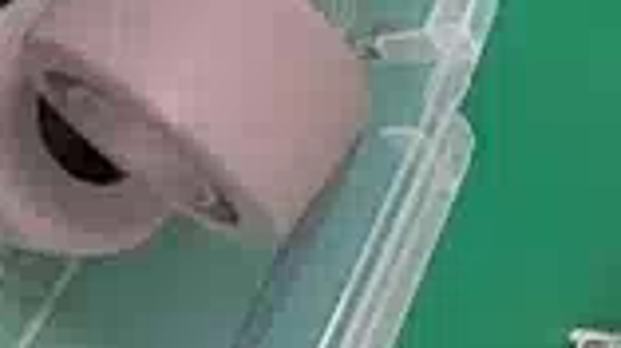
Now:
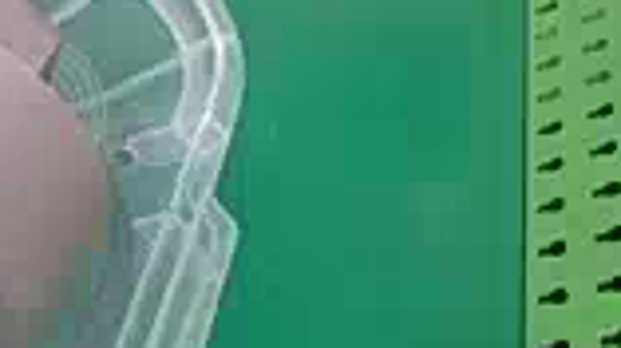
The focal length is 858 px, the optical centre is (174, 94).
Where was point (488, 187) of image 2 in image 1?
out of view
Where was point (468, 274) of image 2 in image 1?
out of view
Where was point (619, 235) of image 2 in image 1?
out of view
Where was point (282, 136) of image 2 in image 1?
out of view
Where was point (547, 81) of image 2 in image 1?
out of view
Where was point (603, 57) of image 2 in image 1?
out of view
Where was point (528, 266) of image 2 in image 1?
out of view
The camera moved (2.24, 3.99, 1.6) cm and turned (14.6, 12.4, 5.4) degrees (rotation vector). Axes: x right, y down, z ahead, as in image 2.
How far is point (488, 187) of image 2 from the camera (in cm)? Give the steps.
In image 1: out of view, so can't triangulate
Depth by eye ≈ 74.8 cm
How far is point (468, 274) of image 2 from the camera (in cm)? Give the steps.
In image 1: out of view, so can't triangulate
Depth by eye ≈ 66.6 cm
